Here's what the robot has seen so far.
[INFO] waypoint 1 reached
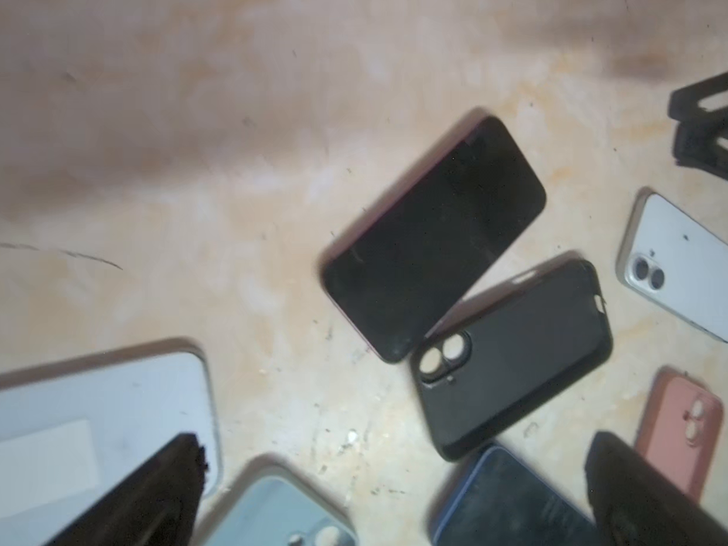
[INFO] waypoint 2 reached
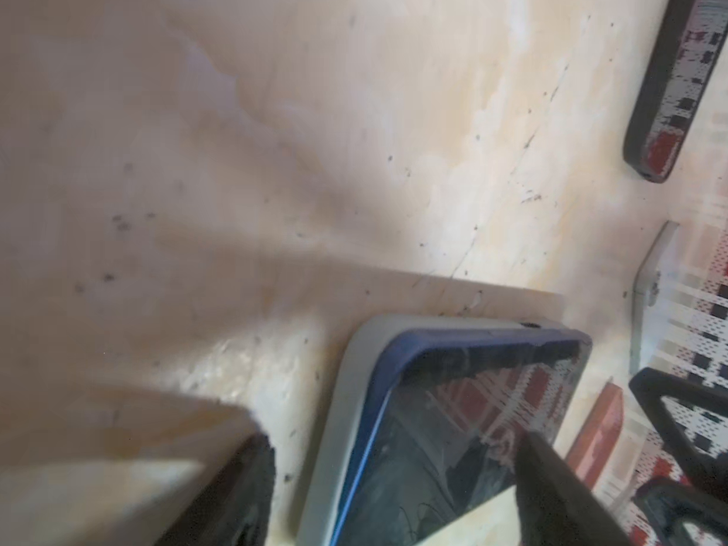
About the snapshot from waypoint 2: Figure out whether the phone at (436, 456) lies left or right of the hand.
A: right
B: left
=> A
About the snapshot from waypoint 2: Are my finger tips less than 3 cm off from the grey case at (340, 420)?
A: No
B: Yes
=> B
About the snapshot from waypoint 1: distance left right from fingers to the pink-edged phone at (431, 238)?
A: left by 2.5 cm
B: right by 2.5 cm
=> B
